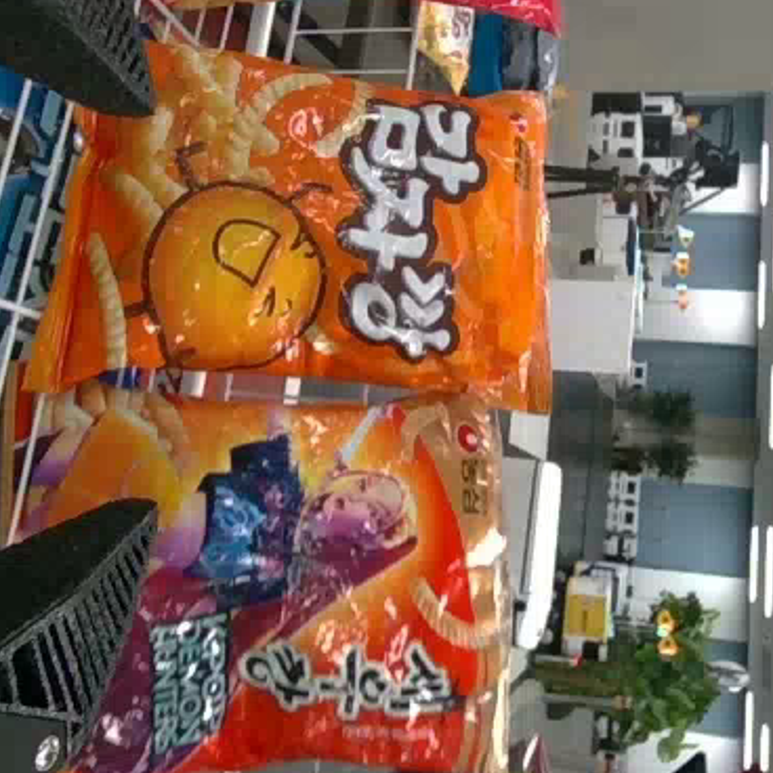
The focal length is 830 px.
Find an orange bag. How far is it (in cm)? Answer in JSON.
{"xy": [293, 223], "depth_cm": 35.2}
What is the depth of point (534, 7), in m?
0.471
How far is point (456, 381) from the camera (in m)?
0.396
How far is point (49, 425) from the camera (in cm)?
34.0
